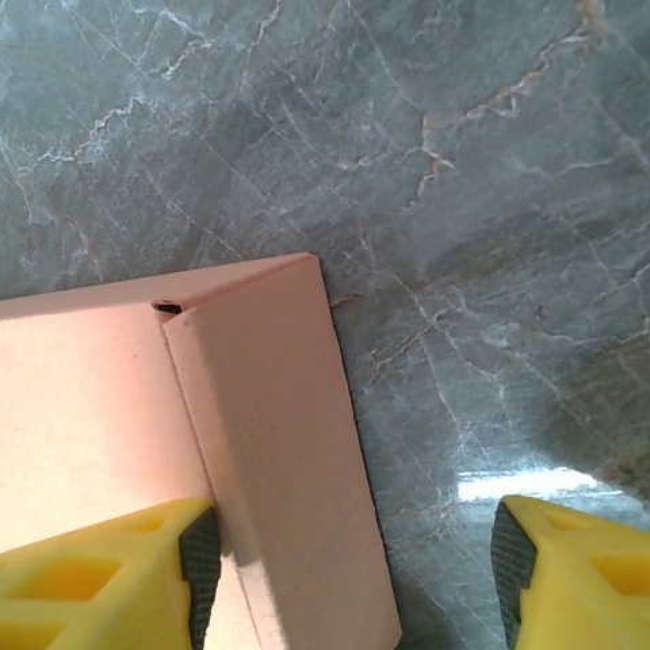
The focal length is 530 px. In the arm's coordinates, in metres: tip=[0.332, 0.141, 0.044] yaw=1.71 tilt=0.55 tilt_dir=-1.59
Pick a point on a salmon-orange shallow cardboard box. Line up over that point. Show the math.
Salmon-orange shallow cardboard box: pixel (81, 406)
Spot straight below the gripper: (422, 442)
Gap right in the picture ≈ -0.050 m
Gap up in the picture ≈ 0.016 m
Picture right, in the arm's axes = (cos(yaw), sin(yaw)) = (cos(1.71), sin(1.71)) = (-0.139, 0.990)
Picture up, in the arm's axes = (-sin(yaw), cos(yaw)) = (-0.990, -0.139)
Move = gap right × picture right + gap up × picture up = -0.050 × (-0.139, 0.990) + 0.016 × (-0.990, -0.139) = (-0.009, -0.052) m
Target = tip + move = (0.332, 0.141) + (-0.009, -0.052) = (0.323, 0.089) m
Length of the move = √((-0.009)² + (-0.052)²) = 0.053 m
Lined up already (within 0.02 m)? 0.053 ≥ 0.02, so no
